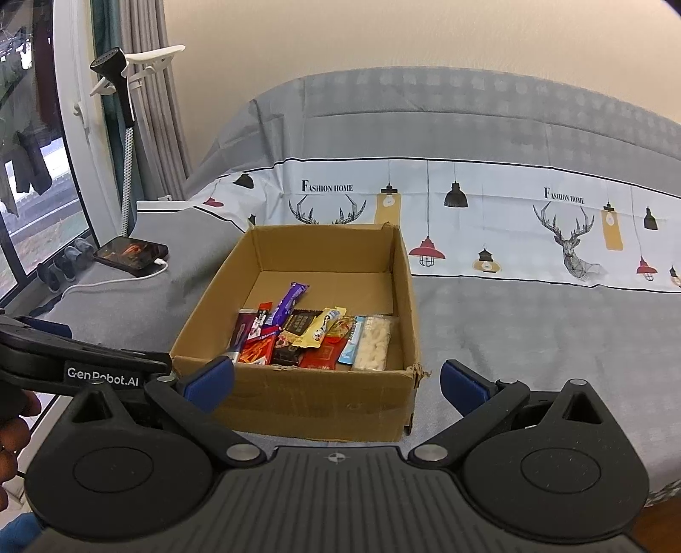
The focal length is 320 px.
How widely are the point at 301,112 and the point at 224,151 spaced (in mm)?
248

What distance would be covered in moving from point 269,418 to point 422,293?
371 mm

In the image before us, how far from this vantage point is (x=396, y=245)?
538 millimetres

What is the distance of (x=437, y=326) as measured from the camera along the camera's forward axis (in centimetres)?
51.3

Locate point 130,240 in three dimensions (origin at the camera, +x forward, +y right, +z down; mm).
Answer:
(489, -382, -83)

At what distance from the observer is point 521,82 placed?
0.593m

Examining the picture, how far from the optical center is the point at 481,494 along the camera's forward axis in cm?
4.2

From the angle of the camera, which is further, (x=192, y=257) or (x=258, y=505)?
(x=192, y=257)

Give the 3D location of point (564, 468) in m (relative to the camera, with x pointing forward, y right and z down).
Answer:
(0.043, 0.045, 0.036)

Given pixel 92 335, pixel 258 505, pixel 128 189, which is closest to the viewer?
pixel 258 505

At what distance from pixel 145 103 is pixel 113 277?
750 millimetres

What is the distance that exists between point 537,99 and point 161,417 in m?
0.918

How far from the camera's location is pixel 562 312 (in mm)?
497

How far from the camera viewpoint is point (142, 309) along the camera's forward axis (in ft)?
1.316

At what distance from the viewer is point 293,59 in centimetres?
79.6

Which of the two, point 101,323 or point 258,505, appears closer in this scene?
point 258,505

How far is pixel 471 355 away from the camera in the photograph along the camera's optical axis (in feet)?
1.480

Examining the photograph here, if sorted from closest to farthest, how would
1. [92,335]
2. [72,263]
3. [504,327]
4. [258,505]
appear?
1. [258,505]
2. [92,335]
3. [504,327]
4. [72,263]

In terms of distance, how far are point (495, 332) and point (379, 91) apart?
62.6 cm

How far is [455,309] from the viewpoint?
54.3 centimetres

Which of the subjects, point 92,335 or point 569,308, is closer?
point 92,335

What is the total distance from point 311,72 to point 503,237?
72.3 cm

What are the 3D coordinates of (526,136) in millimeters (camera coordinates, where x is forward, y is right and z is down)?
(627, 465, -372)
